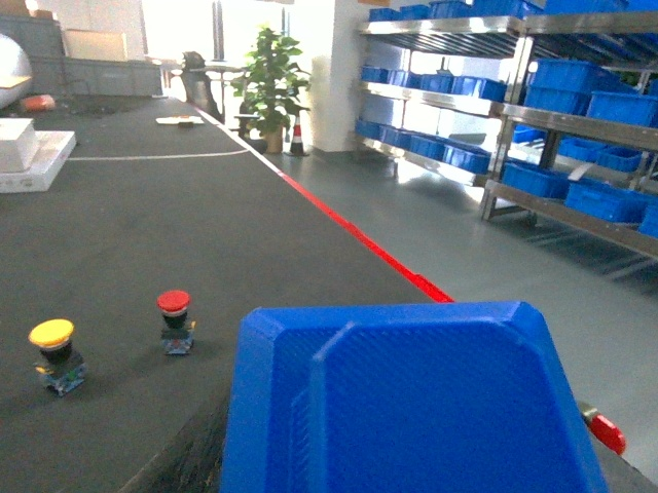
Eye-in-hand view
Please identify which of the surface at column 365, row 242 and the surface at column 47, row 282 is nearest the camera. surface at column 47, row 282
Camera distance of the surface at column 21, row 248 in inches? 29.9
is the surface at column 180, row 333 nearer to camera compared to the surface at column 210, row 205 Yes.
What's the range from the camera to the surface at column 150, row 363 in inches? 20.1
Please report the distance between the lens and the surface at column 388, row 285. (Unit: inches) 29.2
